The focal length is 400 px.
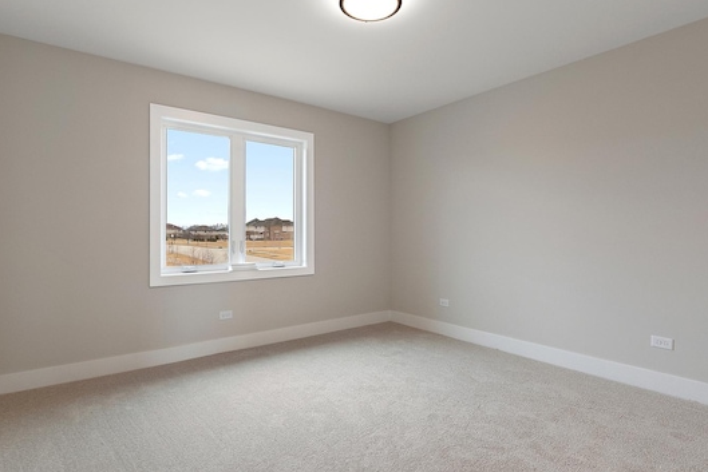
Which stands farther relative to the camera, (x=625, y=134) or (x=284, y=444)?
(x=625, y=134)

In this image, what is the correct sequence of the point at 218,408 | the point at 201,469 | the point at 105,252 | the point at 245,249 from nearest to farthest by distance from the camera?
1. the point at 201,469
2. the point at 218,408
3. the point at 105,252
4. the point at 245,249

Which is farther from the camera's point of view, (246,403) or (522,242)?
(522,242)

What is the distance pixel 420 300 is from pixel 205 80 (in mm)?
3540

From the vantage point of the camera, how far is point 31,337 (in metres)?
3.22

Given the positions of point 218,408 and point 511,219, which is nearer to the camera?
point 218,408

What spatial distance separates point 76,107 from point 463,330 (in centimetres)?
435

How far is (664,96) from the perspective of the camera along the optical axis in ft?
9.98

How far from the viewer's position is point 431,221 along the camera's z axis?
501 centimetres

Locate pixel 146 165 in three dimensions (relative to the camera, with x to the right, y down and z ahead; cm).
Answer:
(-191, -65, 372)

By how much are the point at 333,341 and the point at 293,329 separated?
50 centimetres

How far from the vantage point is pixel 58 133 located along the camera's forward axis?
3316 mm

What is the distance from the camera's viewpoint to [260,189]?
181 inches

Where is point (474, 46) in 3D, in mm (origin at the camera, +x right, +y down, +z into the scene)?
(1002, -1580, 3291)

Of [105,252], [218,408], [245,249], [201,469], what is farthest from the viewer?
[245,249]

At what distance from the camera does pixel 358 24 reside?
298cm

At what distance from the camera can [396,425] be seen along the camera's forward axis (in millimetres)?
2563

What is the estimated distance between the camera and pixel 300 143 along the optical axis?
16.0ft

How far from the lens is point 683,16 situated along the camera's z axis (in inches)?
111

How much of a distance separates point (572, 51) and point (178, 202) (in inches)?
153

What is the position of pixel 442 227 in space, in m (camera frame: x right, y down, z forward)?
(1.08, -0.10, 4.87)

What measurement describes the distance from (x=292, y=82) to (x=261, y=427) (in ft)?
10.4

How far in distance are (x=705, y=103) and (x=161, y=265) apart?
4663 mm
